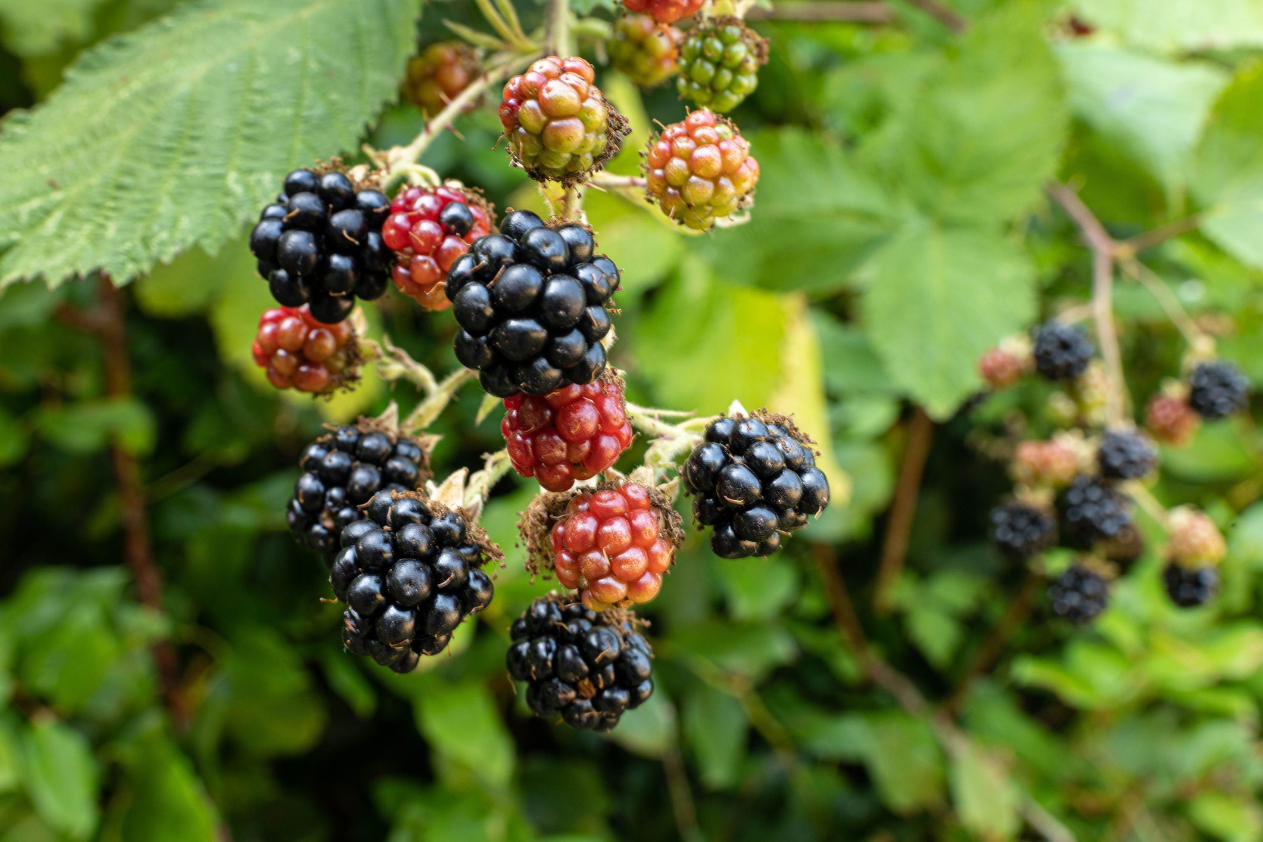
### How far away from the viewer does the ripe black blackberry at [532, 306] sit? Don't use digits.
Thirteen centimetres

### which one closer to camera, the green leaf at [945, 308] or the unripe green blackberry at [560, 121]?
The unripe green blackberry

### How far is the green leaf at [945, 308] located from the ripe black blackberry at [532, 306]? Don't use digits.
Seventeen centimetres

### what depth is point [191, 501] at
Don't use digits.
Thirty-five centimetres

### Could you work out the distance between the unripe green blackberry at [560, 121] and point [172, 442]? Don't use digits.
Thirty centimetres

